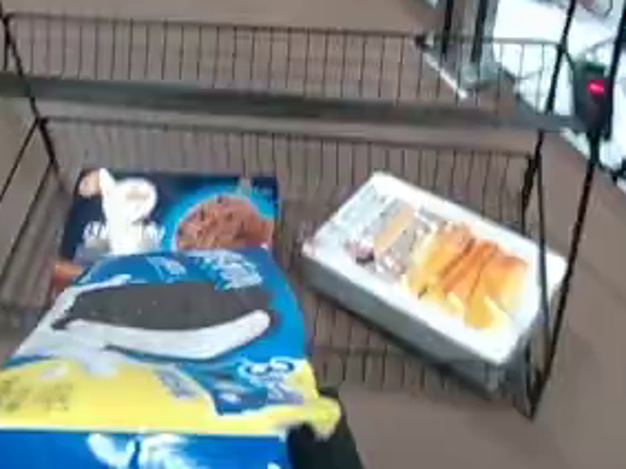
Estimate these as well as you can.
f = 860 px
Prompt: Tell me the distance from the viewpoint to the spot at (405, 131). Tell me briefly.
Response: The distance from the camera to the spot at (405, 131) is 0.747 meters.

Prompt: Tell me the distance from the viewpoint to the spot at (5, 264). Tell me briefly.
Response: The distance from the camera to the spot at (5, 264) is 0.668 meters.

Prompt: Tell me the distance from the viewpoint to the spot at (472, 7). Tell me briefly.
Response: The distance from the camera to the spot at (472, 7) is 0.736 meters.

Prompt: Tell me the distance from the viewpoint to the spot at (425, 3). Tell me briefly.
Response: The distance from the camera to the spot at (425, 3) is 0.861 meters.

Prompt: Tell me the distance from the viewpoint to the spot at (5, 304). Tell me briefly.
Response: The distance from the camera to the spot at (5, 304) is 0.643 meters.

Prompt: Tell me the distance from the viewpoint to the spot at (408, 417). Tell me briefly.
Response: The distance from the camera to the spot at (408, 417) is 0.595 meters.

